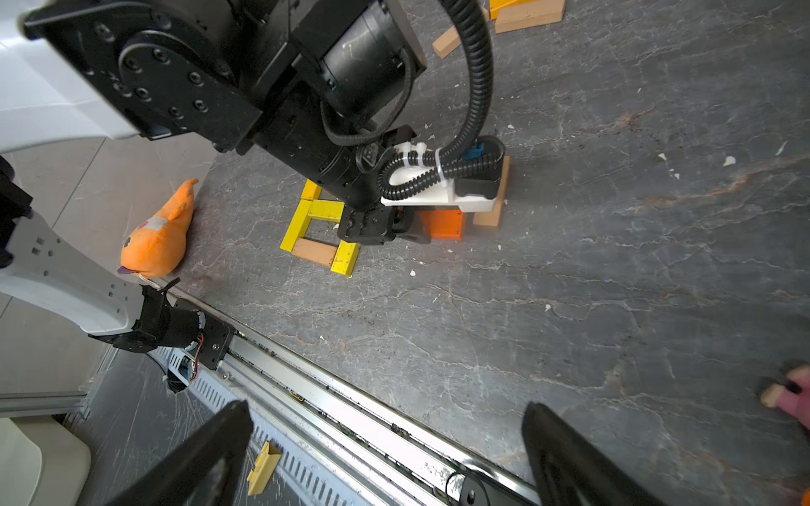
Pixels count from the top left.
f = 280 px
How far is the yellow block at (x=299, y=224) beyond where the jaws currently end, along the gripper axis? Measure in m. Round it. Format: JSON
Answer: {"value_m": 0.39}
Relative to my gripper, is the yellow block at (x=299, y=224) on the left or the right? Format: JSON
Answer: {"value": "left"}
